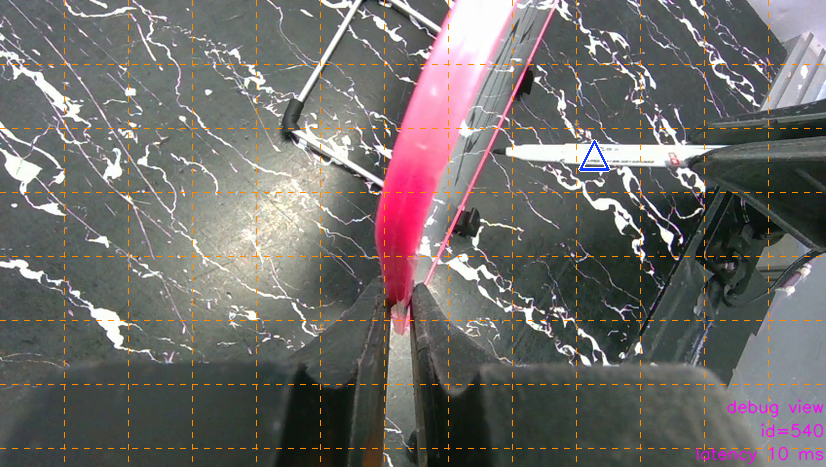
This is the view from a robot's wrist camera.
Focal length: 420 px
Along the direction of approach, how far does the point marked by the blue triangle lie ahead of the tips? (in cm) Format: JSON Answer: {"value_cm": 8.2}
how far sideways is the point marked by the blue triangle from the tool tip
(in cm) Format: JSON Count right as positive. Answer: {"right_cm": 9.6}
